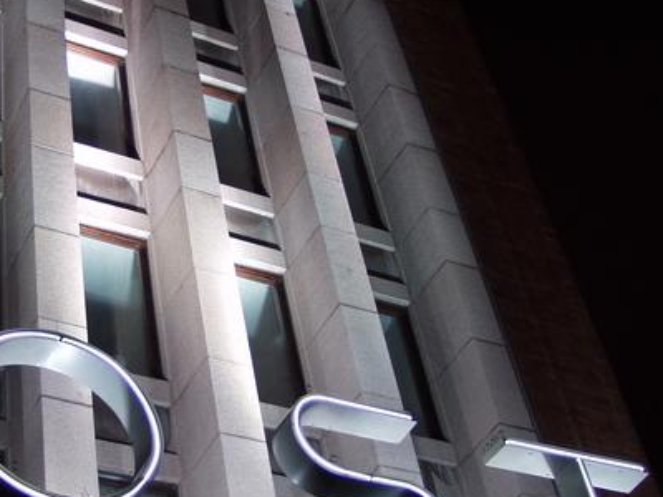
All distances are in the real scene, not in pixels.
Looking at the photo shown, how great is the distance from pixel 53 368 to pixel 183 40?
10.5 meters

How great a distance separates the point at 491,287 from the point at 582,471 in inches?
278

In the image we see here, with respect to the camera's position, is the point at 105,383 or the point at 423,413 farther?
the point at 423,413

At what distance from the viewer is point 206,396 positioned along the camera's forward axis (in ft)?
59.3

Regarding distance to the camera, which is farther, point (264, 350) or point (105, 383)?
point (264, 350)

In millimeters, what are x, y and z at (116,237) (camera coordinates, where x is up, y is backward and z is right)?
(179, -21051, -3499)

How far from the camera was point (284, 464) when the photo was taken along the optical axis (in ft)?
49.5

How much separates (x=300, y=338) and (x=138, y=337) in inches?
109

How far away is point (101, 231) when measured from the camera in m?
20.9

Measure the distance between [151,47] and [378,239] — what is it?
17.7ft

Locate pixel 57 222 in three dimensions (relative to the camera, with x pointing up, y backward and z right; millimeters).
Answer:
(376, -18608, -3968)

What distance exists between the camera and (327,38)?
28556 millimetres

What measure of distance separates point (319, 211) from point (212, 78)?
4918 mm

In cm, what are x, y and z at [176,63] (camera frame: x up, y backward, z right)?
(325, -2282, -272)

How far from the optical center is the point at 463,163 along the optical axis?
2576cm

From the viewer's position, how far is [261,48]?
25.4 meters

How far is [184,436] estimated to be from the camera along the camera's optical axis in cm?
1831

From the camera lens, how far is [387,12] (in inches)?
1101

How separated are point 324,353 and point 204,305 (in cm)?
243

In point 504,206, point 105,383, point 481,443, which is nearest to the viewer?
point 105,383

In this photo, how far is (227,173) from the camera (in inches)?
951

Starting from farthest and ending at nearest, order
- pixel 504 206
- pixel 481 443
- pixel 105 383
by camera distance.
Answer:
pixel 504 206 → pixel 481 443 → pixel 105 383
